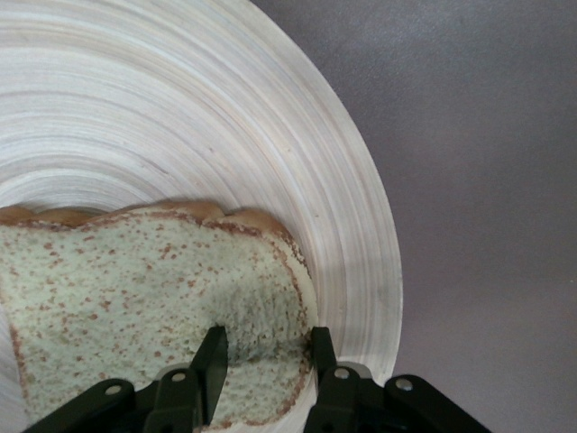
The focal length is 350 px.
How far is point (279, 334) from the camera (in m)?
0.156
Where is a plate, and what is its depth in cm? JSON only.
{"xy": [135, 103], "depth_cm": 14.0}
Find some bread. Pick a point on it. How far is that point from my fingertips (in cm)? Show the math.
Where the fingertips would meet: pixel (267, 345), depth ≈ 16.4 cm
Bread: pixel (111, 295), depth ≈ 15.2 cm
Ahead = object depth − fingertip depth = 15.2 − 16.4 = -1.2 cm
Right of the fingertips ≈ -6.8 cm
Down from the fingertips ≈ -2.6 cm
Distance = √(ahead² + right² + down²) = √((-1.2)² + (-6.8)² + (-2.6)²) = 7.4 cm
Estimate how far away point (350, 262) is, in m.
0.149
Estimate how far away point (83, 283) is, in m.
0.150
